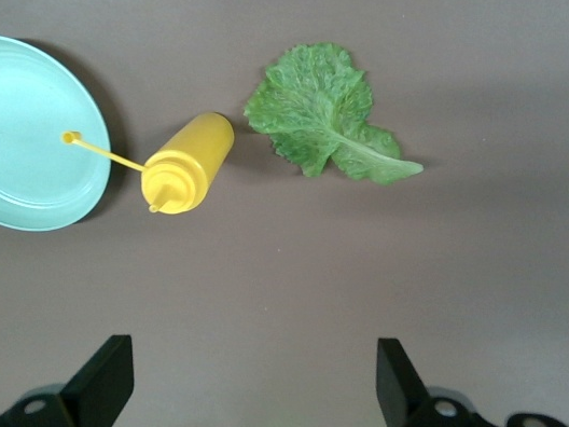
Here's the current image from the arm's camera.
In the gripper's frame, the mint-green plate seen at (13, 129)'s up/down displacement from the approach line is 0.097 metres up.
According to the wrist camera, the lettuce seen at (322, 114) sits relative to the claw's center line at 0.108 metres up.
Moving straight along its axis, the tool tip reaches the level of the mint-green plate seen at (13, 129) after 0.279 metres.
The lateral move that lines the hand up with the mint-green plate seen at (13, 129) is 0.268 metres to the left.
